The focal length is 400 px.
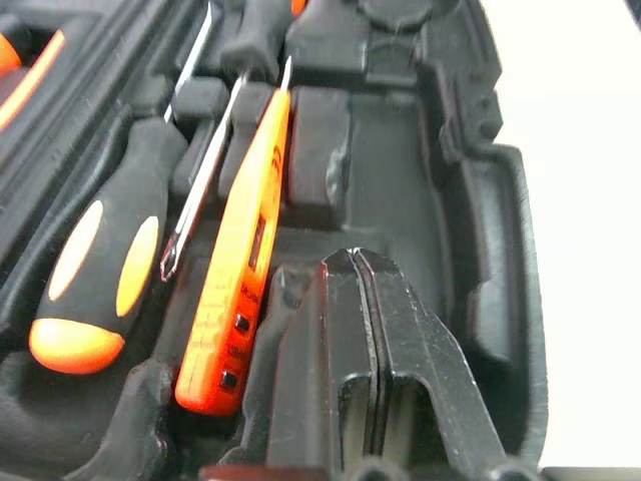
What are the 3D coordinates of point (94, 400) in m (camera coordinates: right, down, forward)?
(-0.056, 0.039, 0.097)

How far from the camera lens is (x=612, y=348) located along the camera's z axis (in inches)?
4.36

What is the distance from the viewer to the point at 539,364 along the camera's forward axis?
0.086 meters

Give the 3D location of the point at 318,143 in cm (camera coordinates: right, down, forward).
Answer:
(0.0, -3.3, 12.8)

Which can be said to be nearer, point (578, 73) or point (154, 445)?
point (154, 445)

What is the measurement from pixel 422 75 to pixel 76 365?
0.502ft

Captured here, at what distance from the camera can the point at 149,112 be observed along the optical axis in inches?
5.46

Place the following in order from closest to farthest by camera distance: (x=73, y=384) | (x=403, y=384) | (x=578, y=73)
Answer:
(x=403, y=384)
(x=73, y=384)
(x=578, y=73)

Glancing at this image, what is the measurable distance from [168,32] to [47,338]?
0.428 ft

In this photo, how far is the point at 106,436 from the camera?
2.76 inches

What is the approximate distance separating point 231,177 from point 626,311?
0.417 ft

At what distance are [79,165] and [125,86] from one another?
39 millimetres

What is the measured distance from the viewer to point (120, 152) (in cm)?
13.2

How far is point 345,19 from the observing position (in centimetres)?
17.0

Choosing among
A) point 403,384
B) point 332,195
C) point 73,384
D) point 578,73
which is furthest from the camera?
point 578,73

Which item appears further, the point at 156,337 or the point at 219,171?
the point at 219,171

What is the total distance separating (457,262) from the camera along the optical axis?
0.116 metres

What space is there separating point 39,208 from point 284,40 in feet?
0.382

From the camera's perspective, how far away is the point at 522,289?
0.319 ft

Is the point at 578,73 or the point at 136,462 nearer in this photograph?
the point at 136,462

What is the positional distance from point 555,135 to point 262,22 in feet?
0.427

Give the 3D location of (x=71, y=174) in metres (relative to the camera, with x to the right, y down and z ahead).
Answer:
(-0.076, -0.022, 0.119)

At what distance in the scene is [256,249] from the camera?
0.363 feet
